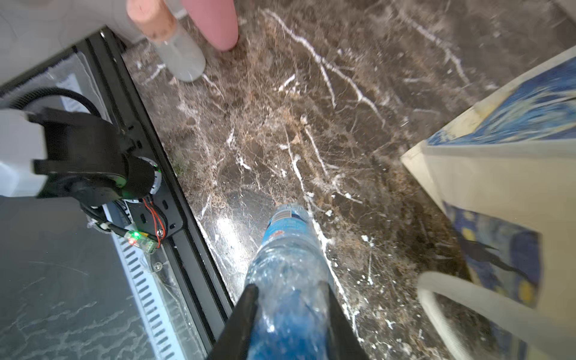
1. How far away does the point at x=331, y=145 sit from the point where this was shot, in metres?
Approximately 0.331 m.
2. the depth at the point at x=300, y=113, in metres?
Approximately 0.343 m.
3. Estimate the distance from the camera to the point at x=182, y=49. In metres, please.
Approximately 0.315 m.
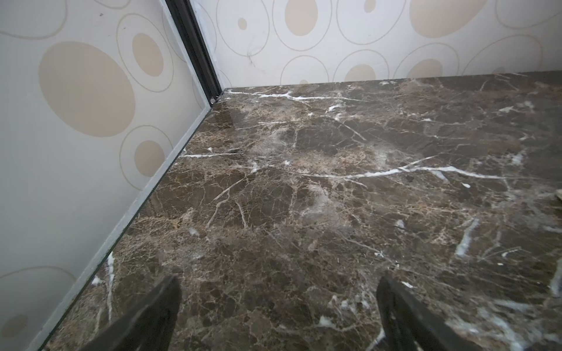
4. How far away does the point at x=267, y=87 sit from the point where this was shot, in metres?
Approximately 0.397 m.
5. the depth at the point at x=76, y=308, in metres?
Approximately 0.181 m.
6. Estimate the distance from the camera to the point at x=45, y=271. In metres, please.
Approximately 0.216 m.
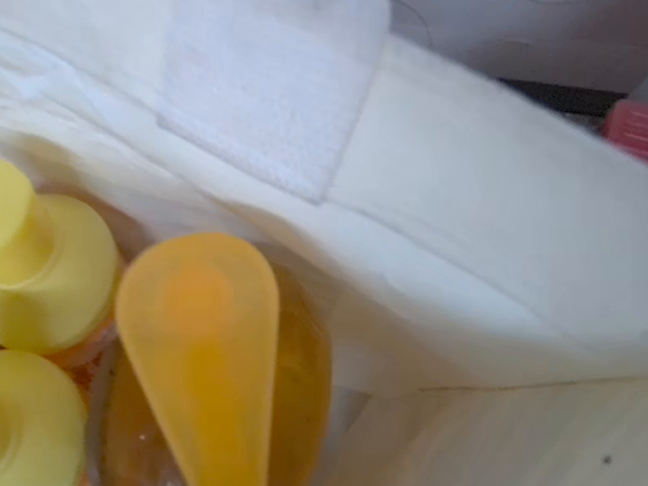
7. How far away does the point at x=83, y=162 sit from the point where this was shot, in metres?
Approximately 0.162 m.
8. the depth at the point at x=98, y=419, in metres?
Approximately 0.153 m.
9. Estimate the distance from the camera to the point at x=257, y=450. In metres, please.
Approximately 0.092 m.
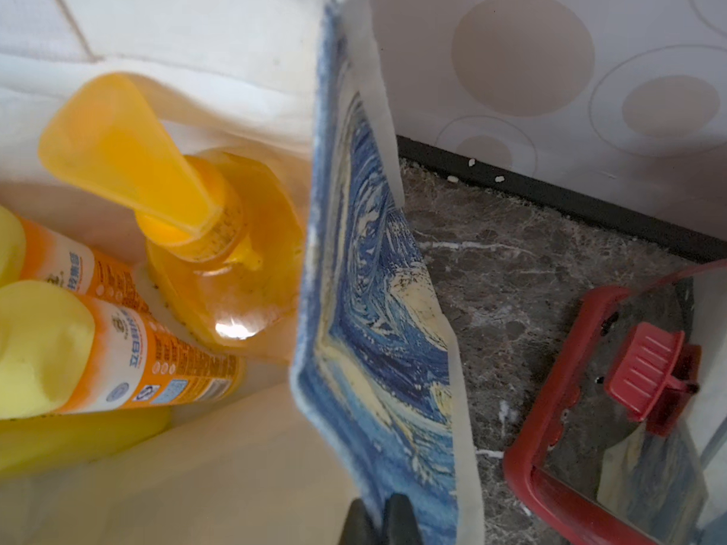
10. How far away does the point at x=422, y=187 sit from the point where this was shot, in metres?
Approximately 0.387 m.
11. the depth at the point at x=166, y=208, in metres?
Approximately 0.128 m.
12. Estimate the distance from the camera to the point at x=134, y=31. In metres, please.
Approximately 0.108 m.
